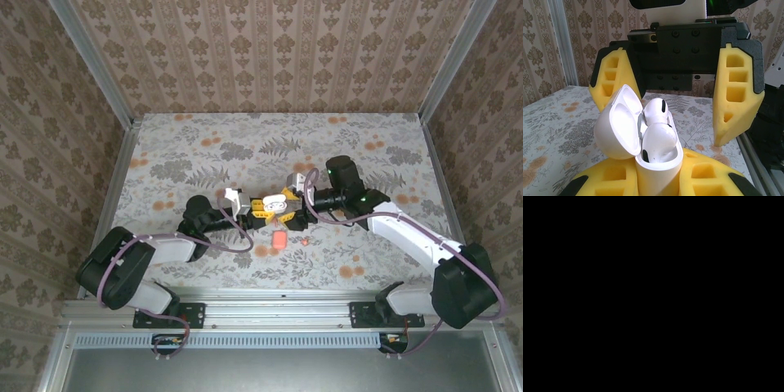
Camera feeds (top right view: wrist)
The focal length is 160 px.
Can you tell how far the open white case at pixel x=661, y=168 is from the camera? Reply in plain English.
6.1 cm or so.
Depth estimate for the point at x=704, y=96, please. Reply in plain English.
About 72.0 cm from the camera.
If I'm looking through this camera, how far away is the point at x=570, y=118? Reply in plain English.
I'd estimate 49.8 cm.
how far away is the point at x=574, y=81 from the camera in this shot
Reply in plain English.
80.4 cm or so.
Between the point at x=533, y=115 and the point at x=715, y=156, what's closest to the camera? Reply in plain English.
The point at x=715, y=156 is closest.
